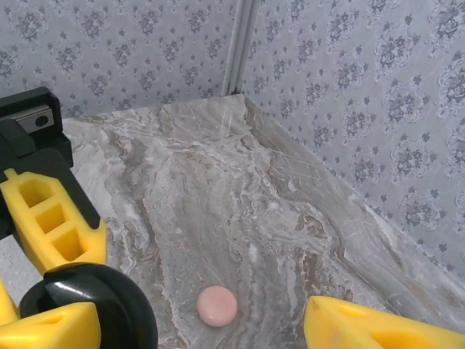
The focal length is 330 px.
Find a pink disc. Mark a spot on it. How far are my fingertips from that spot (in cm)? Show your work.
Where the fingertips would meet: at (201, 314), depth ≈ 9.3 cm
Pink disc: at (216, 303), depth ≈ 39.3 cm
Ahead = object depth - fingertip depth = 39.3 - 9.3 = 30.0 cm
Right of the fingertips ≈ 2.1 cm
Down from the fingertips ≈ 10.0 cm
Straight-line distance = √(ahead² + right² + down²) = √(30.0² + 2.1² + 10.0²) = 31.7 cm
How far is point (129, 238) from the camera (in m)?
0.471
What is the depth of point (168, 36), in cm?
73.3
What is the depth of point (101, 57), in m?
0.698
